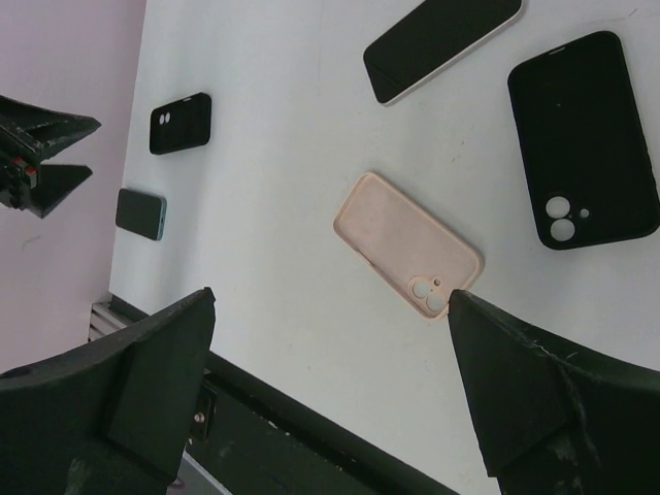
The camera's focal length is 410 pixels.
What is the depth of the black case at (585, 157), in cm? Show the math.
Actual size ≈ 15.2 cm
Edges: (561, 46), (604, 242)
Apparent size = √((604 − 561)² + (242 − 46)²) = 201 px
Distance = focal length × actual size ÷ apparent size = 410 × 15.2 ÷ 201 = 31.0 cm
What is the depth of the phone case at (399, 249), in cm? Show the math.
Actual size ≈ 7.5 cm
Edges: (379, 273), (429, 215)
Apparent size = √((429 − 379)² + (273 − 215)²) = 77 px
Distance = focal length × actual size ÷ apparent size = 410 × 7.5 ÷ 77 = 39.9 cm
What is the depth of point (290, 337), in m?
0.47
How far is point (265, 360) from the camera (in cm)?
49.4
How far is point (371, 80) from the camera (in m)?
0.41
